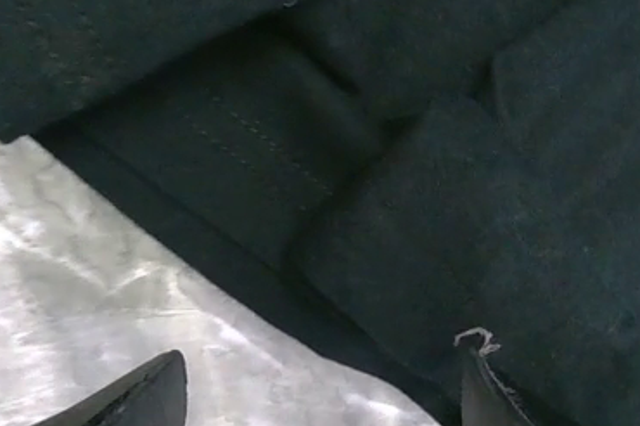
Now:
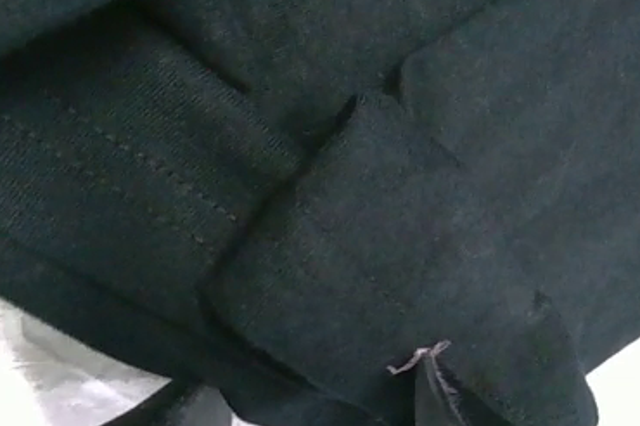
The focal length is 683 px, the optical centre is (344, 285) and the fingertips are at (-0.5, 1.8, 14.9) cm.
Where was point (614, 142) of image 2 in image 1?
out of view
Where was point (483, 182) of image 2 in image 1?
[553, 160]
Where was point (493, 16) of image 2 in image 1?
[566, 16]
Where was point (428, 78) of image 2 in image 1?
[512, 70]
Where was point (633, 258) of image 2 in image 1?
out of view
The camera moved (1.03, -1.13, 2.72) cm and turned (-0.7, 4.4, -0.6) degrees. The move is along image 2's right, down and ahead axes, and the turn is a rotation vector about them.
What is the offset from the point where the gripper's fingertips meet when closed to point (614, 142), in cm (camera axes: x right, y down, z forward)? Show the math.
Same point in image 1: out of view, so can't triangulate
Estimated depth ≈ 15.7 cm
Right of the camera = (x − centre x) × depth ÷ focal length = (614 − 344) × 15.7 ÷ 683 = 6.2 cm
Down from the camera = (y − centre y) × depth ÷ focal length = (142 − 285) × 15.7 ÷ 683 = -3.3 cm
Offset = (right, down, depth) − fingertips = (6.2, -3.3, 15.7) − (-0.5, 1.8, 14.9) = (6.7, -5.1, 0.8) cm
Is that point where the fingertips would close? no
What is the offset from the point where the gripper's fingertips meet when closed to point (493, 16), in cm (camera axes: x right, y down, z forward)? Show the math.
Same point in image 1: (566, 16)
Lens distortion: small
Corrected for the turn = (566, 16) rotated by (0.7, -4.4, 0.6) degrees = (513, 14)
Disparity in x = 513 − 493 = 20 px
Pixels from centre = 513 − 344 = 169 px
Depth = (focal length × move right − pixels from centre × move ahead) ÷ disparity = (683 × 1.03 − 169 × 2.72) ÷ 20 = (703.49 − 459.68) ÷ 20 = 243.81 ÷ 20 = 12.2 cm
Right of the camera = (x − centre x) × depth ÷ focal length = (493 − 344) × 12.2 ÷ 683 = 2.7 cm
Down from the camera = (y − centre y) × depth ÷ focal length = (16 − 285) × 12.2 ÷ 683 = -4.8 cm
Offset = (right, down, depth) − fingertips = (2.7, -4.8, 12.2) − (-0.5, 1.8, 14.9) = (3.2, -6.6, -2.7) cm
Is that point where the fingertips would close? no
